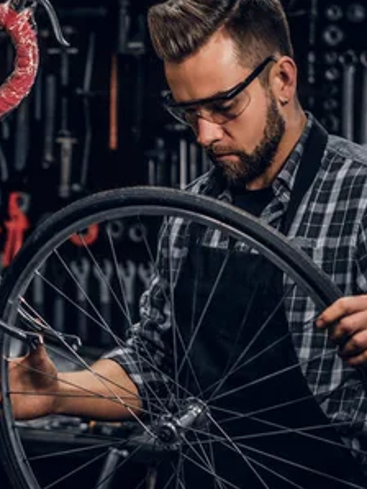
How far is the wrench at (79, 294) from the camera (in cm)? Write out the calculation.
Opposite edges: (81, 259), (81, 338)
Actual size across the view ≈ 29.6 cm
Size in the image = 338 - 259 = 79 px
Focal length ≈ 1610 px
Distance = focal length × actual size / size in the image = 1610 × 29.6 / 79 = 603.2 cm
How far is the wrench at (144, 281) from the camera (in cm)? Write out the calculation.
Opposite edges: (141, 263), (139, 299)
Actual size across the view ≈ 13.0 cm
Size in the image = √((141 - 139)² + (299 - 263)²) = 36 px
Distance = focal length × actual size / size in the image = 1610 × 13.0 / 36 = 581.4 cm
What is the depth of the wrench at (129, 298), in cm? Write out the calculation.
Opposite edges: (128, 258), (128, 329)
Actual size across the view ≈ 25.6 cm
Size in the image = 329 - 258 = 71 px
Distance = focal length × actual size / size in the image = 1610 × 25.6 / 71 = 580.5 cm
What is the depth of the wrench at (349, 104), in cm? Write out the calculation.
Opposite edges: (349, 61), (347, 138)
Actual size across the view ≈ 26.8 cm
Size in the image = √((349 - 347)² + (138 - 61)²) = 77 px
Distance = focal length × actual size / size in the image = 1610 × 26.8 / 77 = 560.4 cm
